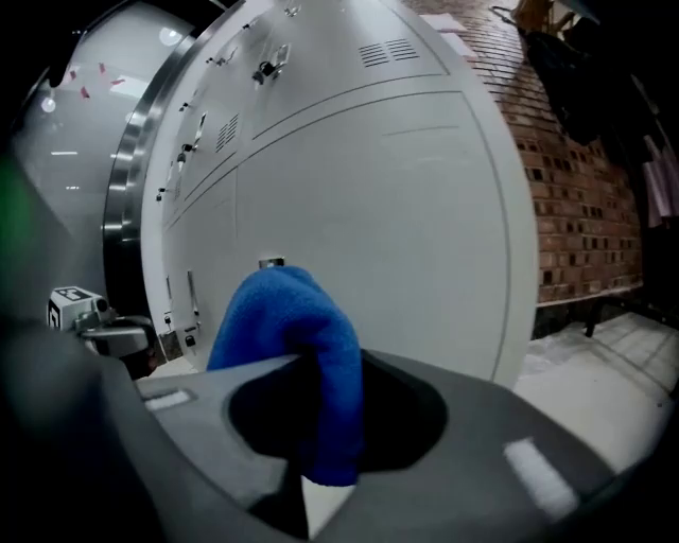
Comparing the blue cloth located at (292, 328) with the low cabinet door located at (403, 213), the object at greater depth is the low cabinet door.
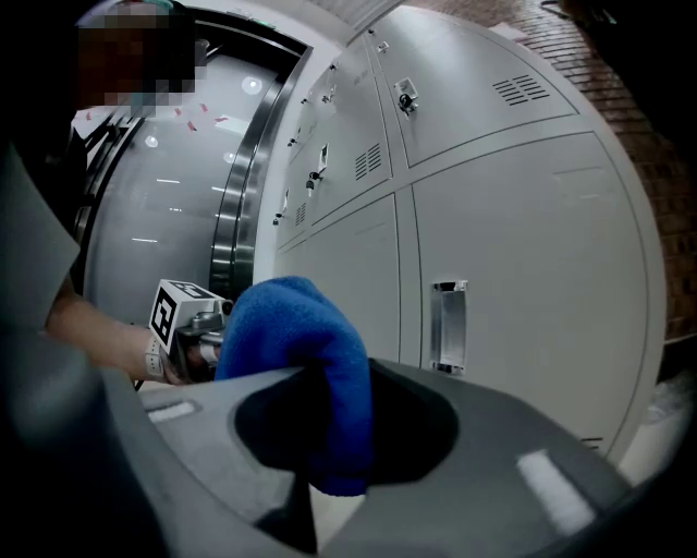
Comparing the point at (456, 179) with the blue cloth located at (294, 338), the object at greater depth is the point at (456, 179).
